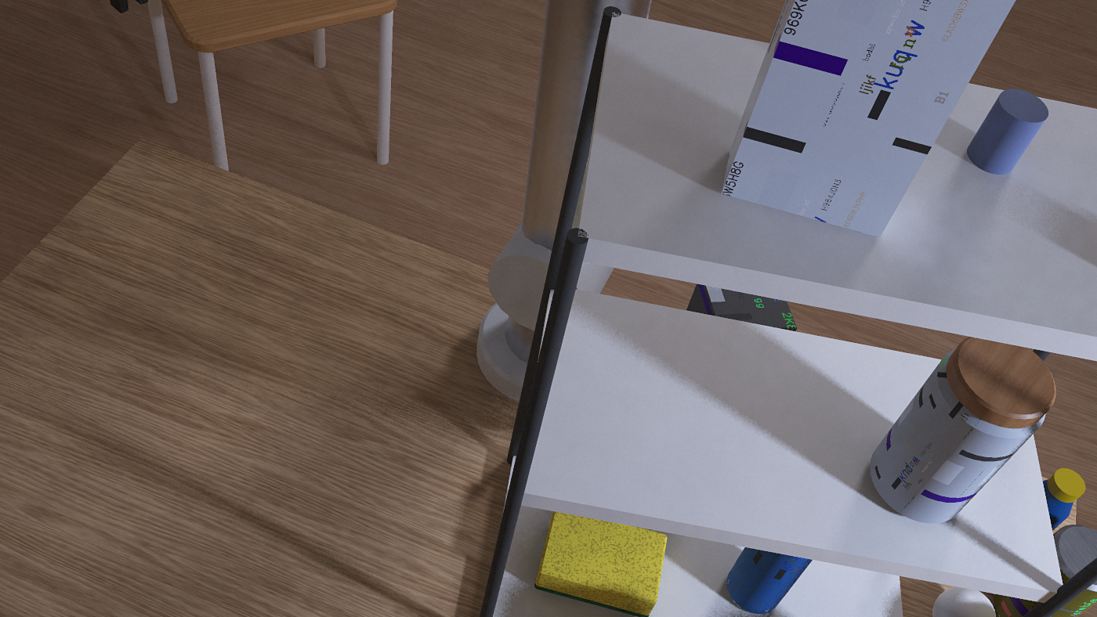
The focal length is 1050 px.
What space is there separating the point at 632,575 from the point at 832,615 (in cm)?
20.3

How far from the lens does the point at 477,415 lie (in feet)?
3.573

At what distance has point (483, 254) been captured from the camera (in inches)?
92.96

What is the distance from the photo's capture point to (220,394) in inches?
41.79

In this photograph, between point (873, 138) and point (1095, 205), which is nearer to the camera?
point (873, 138)

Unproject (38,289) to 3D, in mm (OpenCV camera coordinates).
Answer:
(-541, -20, 1110)

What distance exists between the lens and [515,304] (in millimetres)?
1009

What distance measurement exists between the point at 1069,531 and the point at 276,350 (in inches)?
31.27

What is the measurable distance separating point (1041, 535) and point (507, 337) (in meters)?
0.547

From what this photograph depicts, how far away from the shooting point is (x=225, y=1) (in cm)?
206.3

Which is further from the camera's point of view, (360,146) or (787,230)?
(360,146)

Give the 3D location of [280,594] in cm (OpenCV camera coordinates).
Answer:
(-24.1, 25.8, 94.1)

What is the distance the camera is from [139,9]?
2721mm

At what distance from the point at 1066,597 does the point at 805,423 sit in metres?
0.211

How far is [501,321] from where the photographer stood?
112.6cm

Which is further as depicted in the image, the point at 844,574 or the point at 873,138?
the point at 844,574

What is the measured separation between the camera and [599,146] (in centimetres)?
56.3
